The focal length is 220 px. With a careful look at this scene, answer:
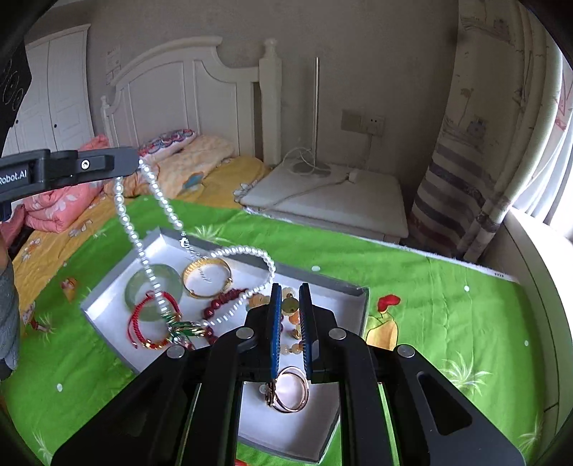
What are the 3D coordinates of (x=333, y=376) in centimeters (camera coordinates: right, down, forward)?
(1.6, 4.8, 6.4)

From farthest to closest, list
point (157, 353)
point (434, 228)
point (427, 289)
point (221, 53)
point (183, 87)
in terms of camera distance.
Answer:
point (183, 87)
point (221, 53)
point (434, 228)
point (427, 289)
point (157, 353)

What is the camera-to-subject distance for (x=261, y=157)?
98.4 cm

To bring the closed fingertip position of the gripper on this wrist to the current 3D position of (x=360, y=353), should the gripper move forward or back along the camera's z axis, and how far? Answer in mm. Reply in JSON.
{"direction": "back", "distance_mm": 65}

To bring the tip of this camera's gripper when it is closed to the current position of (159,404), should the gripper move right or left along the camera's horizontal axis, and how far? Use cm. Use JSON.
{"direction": "left", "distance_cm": 3.7}

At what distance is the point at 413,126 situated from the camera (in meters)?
0.697

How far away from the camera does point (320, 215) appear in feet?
2.048

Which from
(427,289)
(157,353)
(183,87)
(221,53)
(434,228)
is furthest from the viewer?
(183,87)

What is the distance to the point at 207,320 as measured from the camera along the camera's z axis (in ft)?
0.669

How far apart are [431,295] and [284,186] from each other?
0.611 m

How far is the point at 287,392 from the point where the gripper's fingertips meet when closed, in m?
0.099

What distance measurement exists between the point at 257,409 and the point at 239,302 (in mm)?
114

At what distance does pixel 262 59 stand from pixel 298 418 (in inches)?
39.89

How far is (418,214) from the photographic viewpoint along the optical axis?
59.4 cm

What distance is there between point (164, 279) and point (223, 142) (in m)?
0.871

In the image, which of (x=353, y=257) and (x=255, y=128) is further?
(x=255, y=128)

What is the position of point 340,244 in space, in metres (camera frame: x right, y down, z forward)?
(0.072, 0.010, 0.301)

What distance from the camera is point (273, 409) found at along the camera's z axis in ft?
0.466

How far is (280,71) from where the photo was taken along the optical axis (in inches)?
28.42

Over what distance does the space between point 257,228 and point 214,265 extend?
0.089 m

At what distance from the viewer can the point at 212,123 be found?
0.941 meters

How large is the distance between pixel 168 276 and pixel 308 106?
853mm

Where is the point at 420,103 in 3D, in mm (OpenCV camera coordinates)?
(514, -520, 625)

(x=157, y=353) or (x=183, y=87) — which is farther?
(x=183, y=87)

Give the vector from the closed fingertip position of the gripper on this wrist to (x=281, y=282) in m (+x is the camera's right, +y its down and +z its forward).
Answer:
(-0.009, 0.013, 0.111)

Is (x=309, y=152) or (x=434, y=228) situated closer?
(x=434, y=228)

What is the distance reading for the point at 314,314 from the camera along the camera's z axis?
0.297 feet
